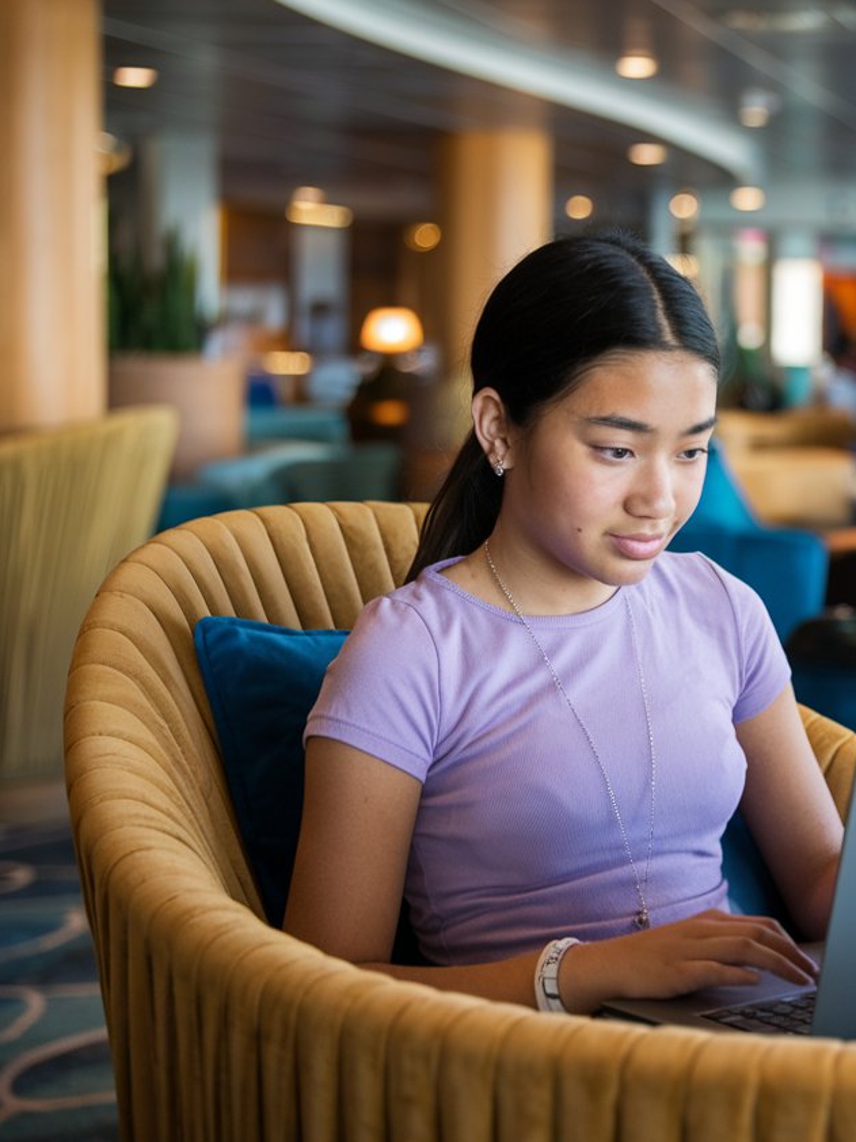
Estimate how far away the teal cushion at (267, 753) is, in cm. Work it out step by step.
Edges: (341, 630), (275, 927)
Physical size ≈ 27.3 cm
Size in pixels = √((341 − 275)² + (927 − 630)²) = 304 px
Focal length ≈ 1810 px
Distance from the camera = focal length × physical size ÷ size in pixels = 1810 × 27.3 ÷ 304 = 162.5 cm
